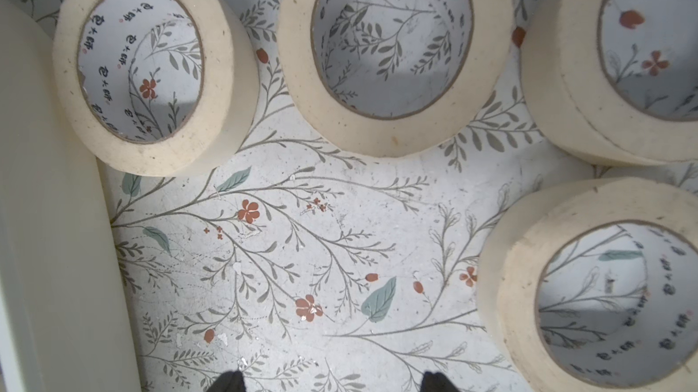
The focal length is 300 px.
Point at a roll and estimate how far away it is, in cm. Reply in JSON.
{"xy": [393, 33], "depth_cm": 18.4}
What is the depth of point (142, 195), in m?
0.220
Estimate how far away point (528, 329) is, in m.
0.158
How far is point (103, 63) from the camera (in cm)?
19.0
